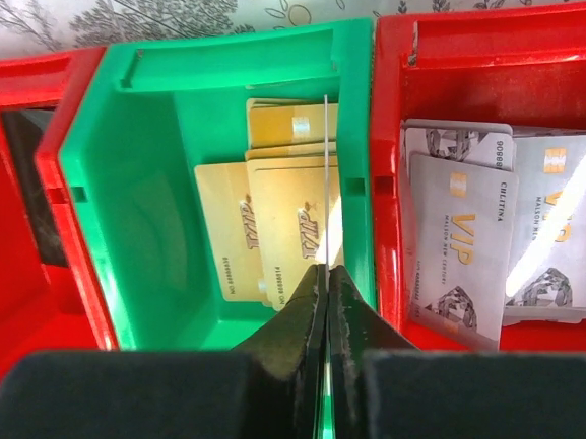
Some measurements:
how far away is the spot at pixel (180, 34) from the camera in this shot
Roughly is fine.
The spot at pixel (180, 34) sits about 23cm away.

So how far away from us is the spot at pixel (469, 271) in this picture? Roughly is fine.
Roughly 20cm.

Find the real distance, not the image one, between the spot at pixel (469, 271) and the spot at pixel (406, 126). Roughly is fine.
My estimate is 8cm.

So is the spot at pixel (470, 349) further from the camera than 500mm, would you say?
no

